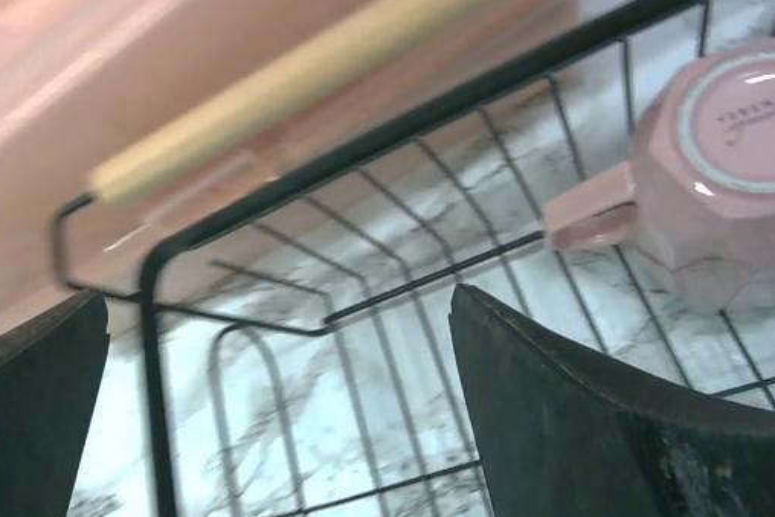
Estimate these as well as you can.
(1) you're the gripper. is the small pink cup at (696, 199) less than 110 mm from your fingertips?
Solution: no
